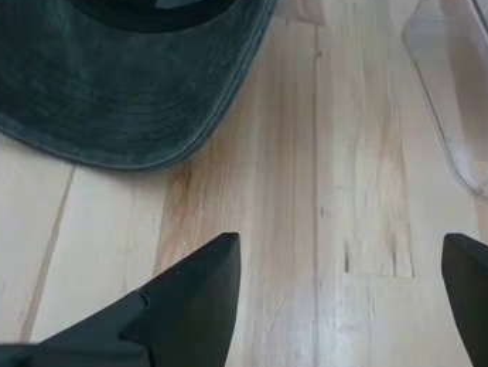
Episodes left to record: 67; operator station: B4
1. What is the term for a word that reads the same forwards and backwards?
Such a word is called a palindrome.
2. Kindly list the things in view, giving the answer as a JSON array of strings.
["dark cap", "clear plastic object", "wooden surface", "gripper fingers"]
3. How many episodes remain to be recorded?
67 episodes
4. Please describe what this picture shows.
The picture shows a light wooden surface with part of a dark cap at the upper left, part of a clear plastic object at the upper right, and dark gripper fingers at the lower edges.
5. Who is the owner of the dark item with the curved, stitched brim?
The photo does not show who owns it, so I cannot tell.
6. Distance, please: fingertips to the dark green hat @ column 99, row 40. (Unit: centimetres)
18.5 cm.
